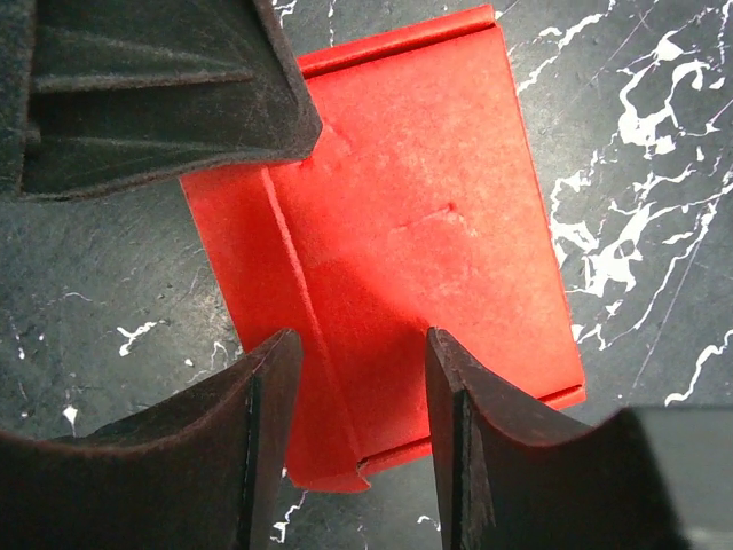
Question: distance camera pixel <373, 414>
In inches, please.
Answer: 6.2 inches

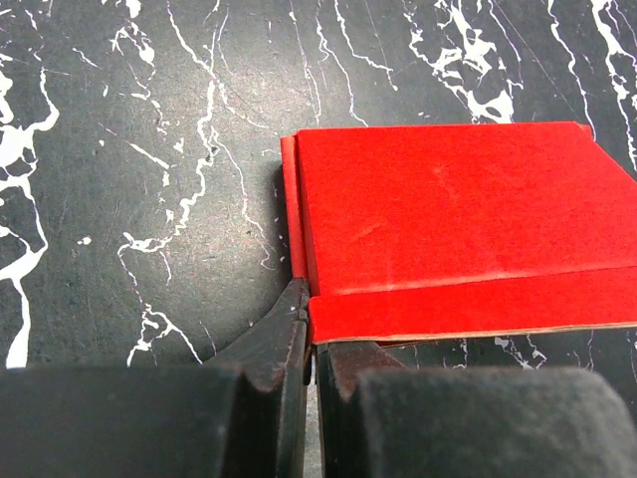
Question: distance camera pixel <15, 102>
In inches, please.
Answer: 6.4 inches

